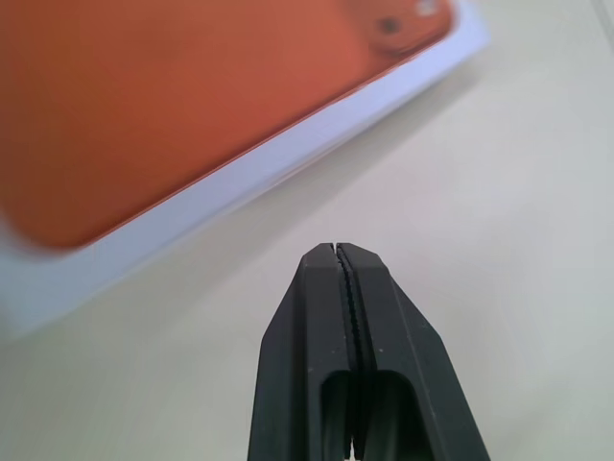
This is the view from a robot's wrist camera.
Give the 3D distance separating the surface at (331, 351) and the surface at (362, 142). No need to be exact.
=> 11 centimetres
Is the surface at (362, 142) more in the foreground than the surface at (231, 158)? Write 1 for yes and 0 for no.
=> 0
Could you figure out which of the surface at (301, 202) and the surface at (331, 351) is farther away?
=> the surface at (301, 202)
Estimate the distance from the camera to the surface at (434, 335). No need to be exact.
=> 7 centimetres
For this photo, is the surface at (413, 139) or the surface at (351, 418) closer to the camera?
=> the surface at (351, 418)
